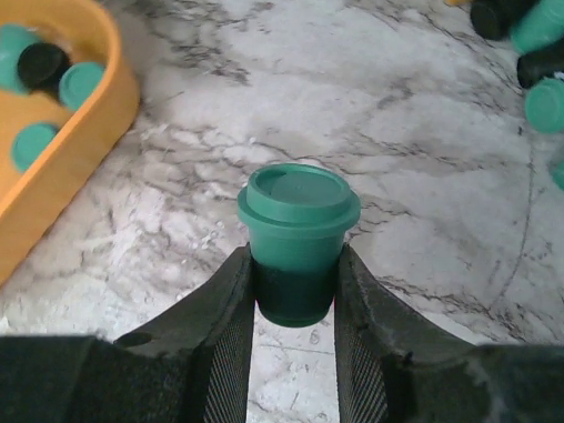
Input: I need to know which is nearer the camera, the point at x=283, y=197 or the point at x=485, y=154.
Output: The point at x=283, y=197 is nearer the lens.
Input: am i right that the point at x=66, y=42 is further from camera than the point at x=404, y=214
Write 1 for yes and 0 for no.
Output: 1
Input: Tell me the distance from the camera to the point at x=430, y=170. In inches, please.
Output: Somewhere near 11.7in.
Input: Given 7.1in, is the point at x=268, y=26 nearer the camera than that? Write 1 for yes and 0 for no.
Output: 0
